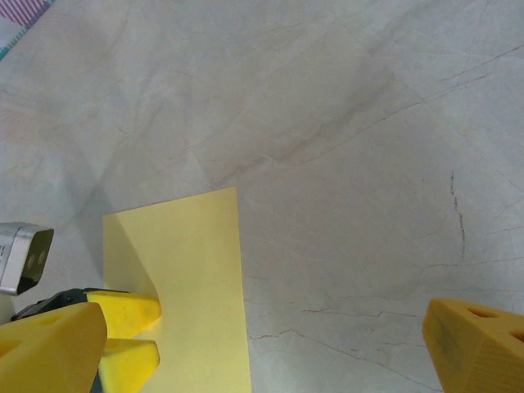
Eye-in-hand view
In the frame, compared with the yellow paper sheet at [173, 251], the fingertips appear lower.
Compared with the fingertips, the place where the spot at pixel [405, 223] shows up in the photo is higher.
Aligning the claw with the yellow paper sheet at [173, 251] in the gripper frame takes 3 in to the left and 4 in down.
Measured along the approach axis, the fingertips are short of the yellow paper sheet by 7 in.
